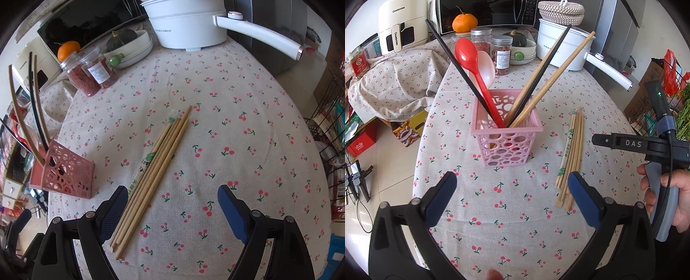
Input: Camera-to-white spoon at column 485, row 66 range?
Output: 0.147 meters
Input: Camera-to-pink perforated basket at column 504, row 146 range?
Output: 0.165 meters
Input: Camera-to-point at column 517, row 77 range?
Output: 0.374 meters
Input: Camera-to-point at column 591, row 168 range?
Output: 0.221 meters
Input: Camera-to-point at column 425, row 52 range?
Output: 0.356 meters
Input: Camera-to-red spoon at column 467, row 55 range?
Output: 0.125 meters
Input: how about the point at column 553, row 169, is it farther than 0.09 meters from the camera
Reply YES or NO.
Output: YES
